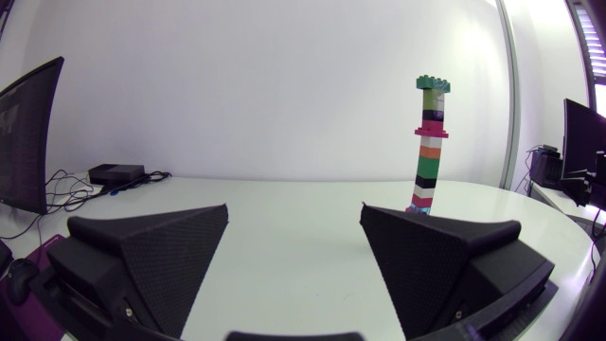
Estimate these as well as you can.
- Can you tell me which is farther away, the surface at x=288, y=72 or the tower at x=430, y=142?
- the surface at x=288, y=72
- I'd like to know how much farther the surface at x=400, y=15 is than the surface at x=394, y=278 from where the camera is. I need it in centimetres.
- approx. 64cm
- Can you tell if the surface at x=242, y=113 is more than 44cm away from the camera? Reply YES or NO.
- YES
